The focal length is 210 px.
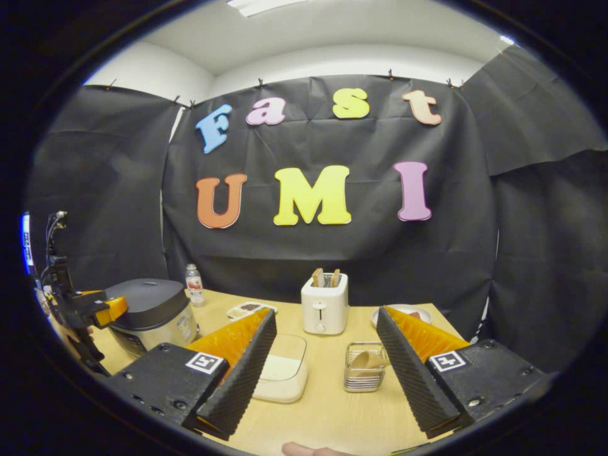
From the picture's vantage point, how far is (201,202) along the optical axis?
0.980 m

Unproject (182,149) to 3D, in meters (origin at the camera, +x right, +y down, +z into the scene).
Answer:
(-0.784, -0.559, 1.029)

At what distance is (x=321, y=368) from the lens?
1.195 ft

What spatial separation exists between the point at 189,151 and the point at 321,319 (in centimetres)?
122.7

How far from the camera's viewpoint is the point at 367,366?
0.879 feet

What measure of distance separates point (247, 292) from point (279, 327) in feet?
1.322

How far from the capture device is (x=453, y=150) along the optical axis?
2.375ft

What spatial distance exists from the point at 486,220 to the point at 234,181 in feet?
4.130

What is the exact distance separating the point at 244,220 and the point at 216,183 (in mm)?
282

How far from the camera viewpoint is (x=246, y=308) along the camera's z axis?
706 millimetres

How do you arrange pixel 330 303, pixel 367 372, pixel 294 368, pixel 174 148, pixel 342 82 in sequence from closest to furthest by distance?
pixel 367 372
pixel 294 368
pixel 330 303
pixel 342 82
pixel 174 148

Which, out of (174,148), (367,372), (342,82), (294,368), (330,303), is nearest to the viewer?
(367,372)

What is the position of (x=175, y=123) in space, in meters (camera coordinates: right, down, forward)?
(-0.914, -0.813, 1.012)

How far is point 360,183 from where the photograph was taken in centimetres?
85.5

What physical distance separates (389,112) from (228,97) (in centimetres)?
100.3

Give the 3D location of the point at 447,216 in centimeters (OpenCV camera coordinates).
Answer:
(63.3, -6.4, 73.9)

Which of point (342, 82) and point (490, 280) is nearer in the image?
point (490, 280)

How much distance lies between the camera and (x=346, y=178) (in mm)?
873

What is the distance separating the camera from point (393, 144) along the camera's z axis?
0.813 metres

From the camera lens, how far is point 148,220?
2.838ft

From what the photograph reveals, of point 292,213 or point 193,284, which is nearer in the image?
point 193,284

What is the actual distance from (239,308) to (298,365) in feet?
1.363

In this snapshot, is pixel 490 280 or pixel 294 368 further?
pixel 490 280
